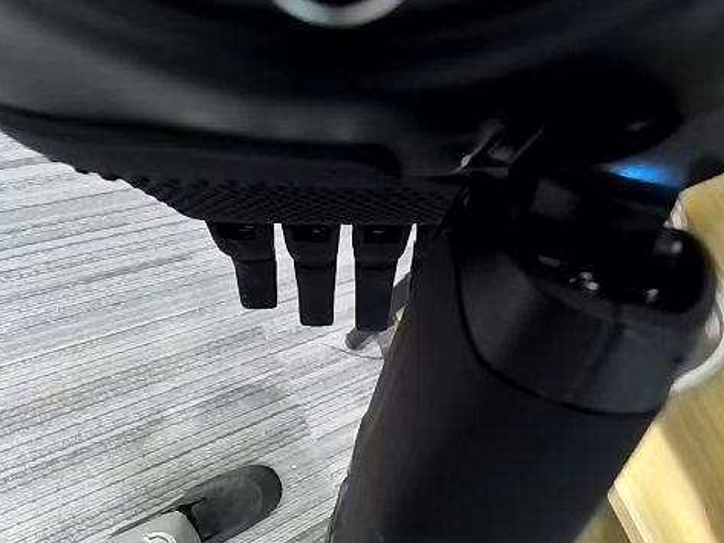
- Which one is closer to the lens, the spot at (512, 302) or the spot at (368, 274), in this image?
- The spot at (512, 302)
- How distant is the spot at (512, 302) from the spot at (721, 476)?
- 16.1 inches
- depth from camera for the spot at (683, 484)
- 12.7 inches
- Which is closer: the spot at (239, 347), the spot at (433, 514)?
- The spot at (433, 514)
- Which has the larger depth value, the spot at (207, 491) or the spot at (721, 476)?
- The spot at (207, 491)
